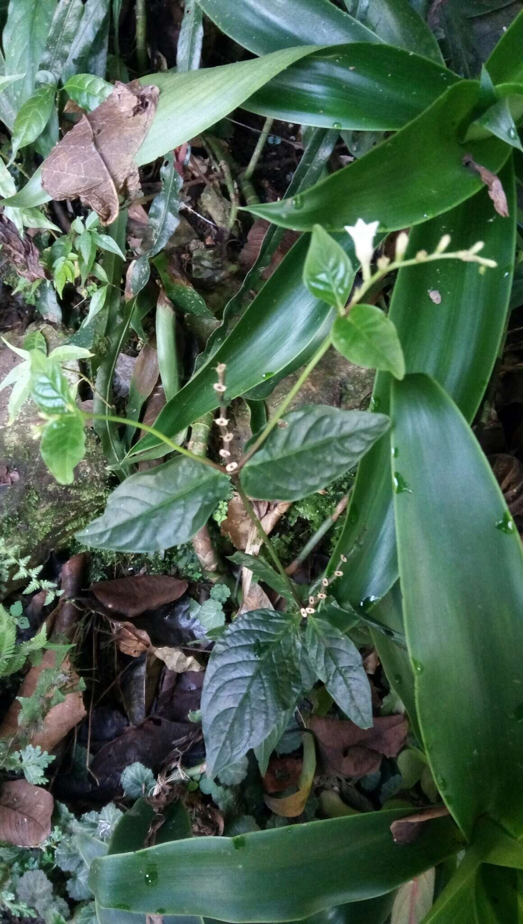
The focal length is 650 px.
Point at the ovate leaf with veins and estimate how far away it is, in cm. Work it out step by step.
Position in the image: (248, 686)
Edges: (213, 776), (275, 612)
Apparent size = √((275 − 213)² + (776 − 612)²) = 175 px
Actual size ≈ 9.6 cm
Depth = focal length × actual size ÷ apparent size = 650 × 9.6 ÷ 175 = 35.7 cm
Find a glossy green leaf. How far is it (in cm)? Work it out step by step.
Position in the image: (434, 353)
Edges: (349, 601), (508, 164)
Apparent size = √((508 − 349)² + (601 − 164)²) = 465 px
Actual size ≈ 25.7 cm
Depth = focal length × actual size ÷ apparent size = 650 × 25.7 ÷ 465 = 35.9 cm
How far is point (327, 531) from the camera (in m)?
0.51
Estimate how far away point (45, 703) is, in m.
0.53
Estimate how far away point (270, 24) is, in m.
0.40
